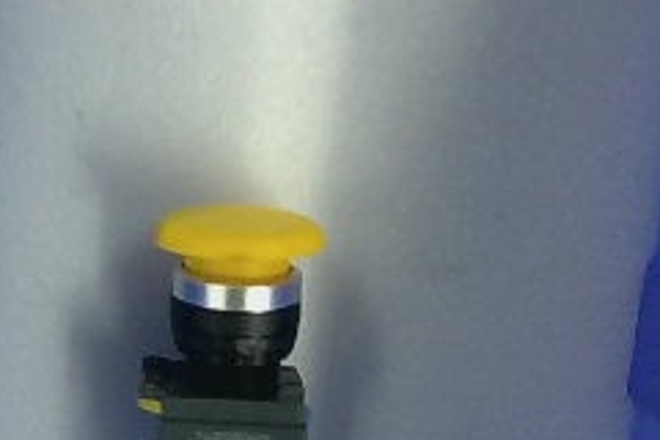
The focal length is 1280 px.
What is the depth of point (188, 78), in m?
0.303
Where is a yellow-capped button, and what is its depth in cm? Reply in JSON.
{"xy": [226, 243], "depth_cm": 26.8}
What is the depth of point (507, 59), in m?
0.300
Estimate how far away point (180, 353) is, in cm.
31.0
